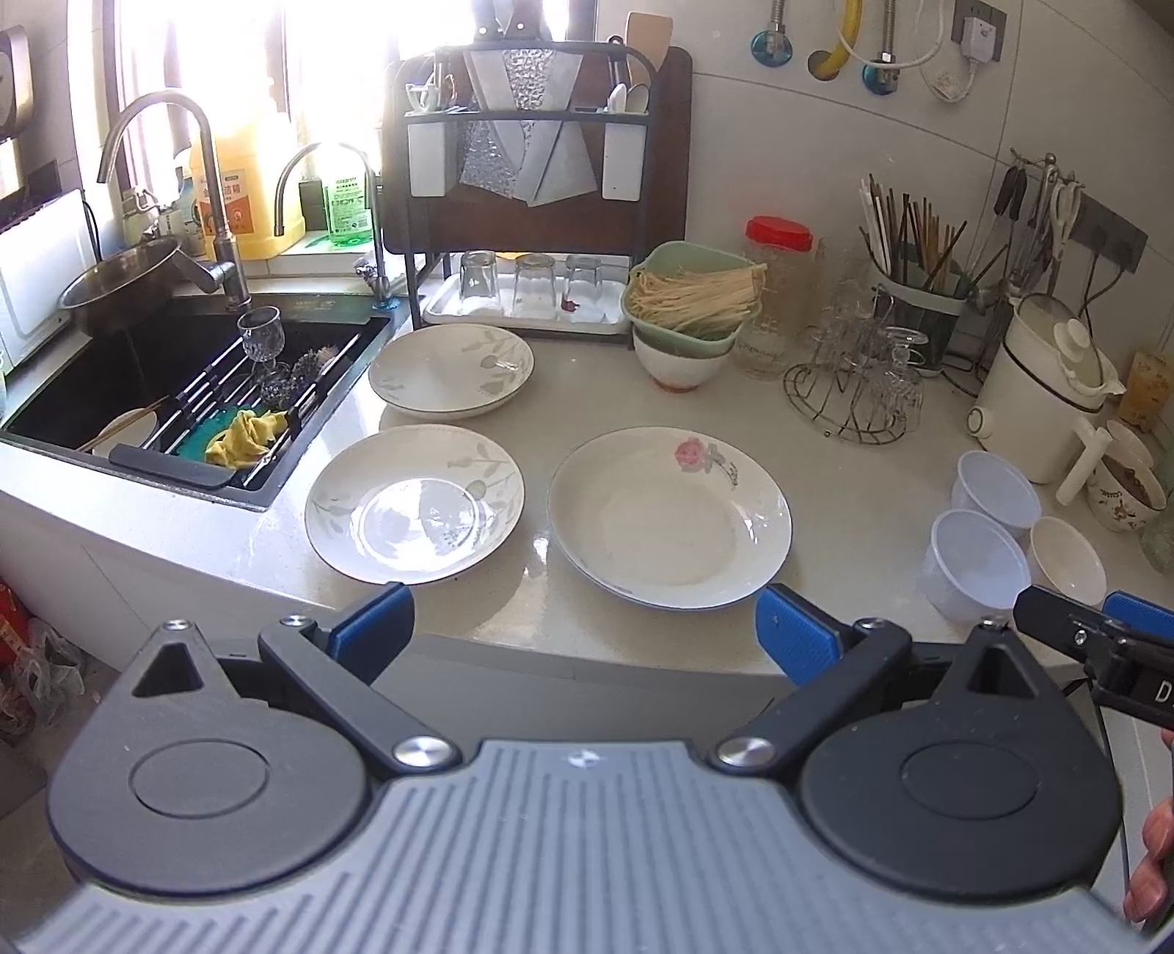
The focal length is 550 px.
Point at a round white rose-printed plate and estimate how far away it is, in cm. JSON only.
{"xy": [671, 518], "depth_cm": 46.9}
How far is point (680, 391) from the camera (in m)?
0.62
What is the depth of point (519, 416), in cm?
57.3
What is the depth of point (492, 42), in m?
0.45
